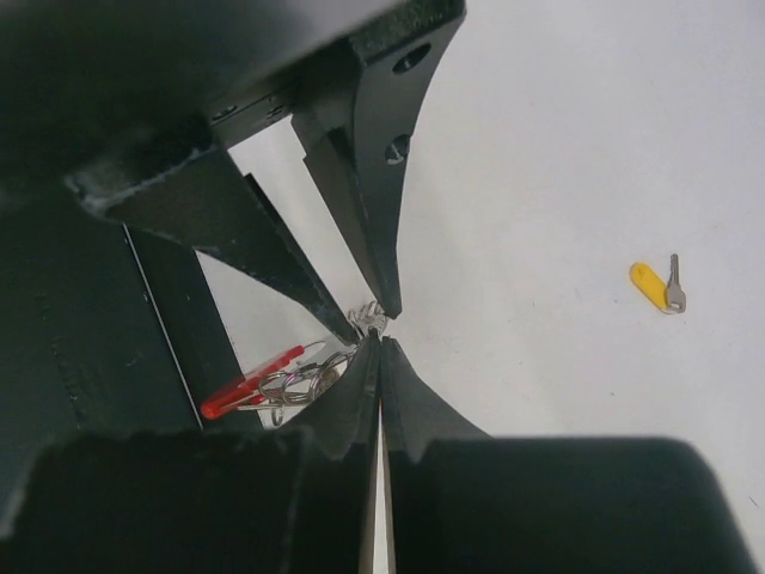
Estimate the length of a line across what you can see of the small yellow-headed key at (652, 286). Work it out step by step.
Actual size ≈ 4.2 cm
Opposite edges: (632, 266), (666, 300)
Apparent size = √((666 − 632)² + (300 − 266)²) = 48 px
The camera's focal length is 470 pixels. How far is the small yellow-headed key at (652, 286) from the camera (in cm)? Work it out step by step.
Distance = focal length × actual size ÷ apparent size = 470 × 4.2 ÷ 48 = 41.1 cm
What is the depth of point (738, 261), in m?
0.432
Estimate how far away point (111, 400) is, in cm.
28.8
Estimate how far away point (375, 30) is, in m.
0.077
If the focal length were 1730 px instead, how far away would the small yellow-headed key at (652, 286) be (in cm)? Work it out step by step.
Distance = focal length × actual size ÷ apparent size = 1730 × 4.2 ÷ 48 = 151.4 cm
